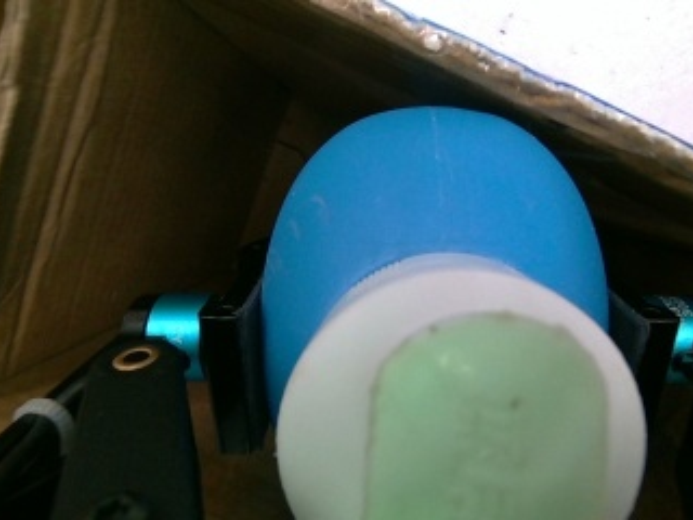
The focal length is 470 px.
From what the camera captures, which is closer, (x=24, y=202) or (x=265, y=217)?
(x=24, y=202)

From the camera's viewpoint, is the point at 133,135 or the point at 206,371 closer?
the point at 206,371

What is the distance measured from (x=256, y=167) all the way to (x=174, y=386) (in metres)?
0.152

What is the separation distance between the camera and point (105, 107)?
0.332ft

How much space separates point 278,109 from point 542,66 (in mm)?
122

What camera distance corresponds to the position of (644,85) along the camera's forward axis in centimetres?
20.6

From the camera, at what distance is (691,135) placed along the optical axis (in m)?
0.205

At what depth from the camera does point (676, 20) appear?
200 mm

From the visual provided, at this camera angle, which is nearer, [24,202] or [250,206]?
[24,202]

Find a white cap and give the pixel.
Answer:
(436, 315)

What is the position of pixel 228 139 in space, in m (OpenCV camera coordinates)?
(-0.041, -0.042, 0.167)

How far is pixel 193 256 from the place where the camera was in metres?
0.180

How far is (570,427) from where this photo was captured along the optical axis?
5.6 cm

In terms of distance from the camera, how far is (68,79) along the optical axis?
89mm

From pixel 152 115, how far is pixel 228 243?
0.322ft

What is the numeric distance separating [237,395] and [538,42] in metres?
0.207

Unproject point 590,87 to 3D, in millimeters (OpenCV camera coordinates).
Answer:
(112, -79, 209)

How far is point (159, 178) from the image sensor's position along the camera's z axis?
5.30 inches
